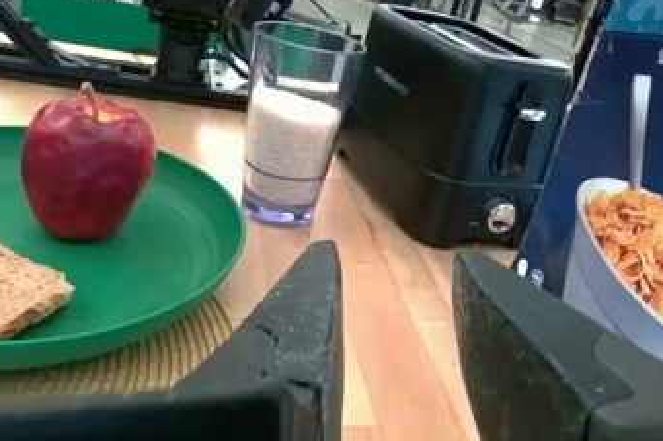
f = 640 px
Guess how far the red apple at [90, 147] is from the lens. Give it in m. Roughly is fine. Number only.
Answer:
0.36
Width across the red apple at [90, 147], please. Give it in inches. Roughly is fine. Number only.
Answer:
3
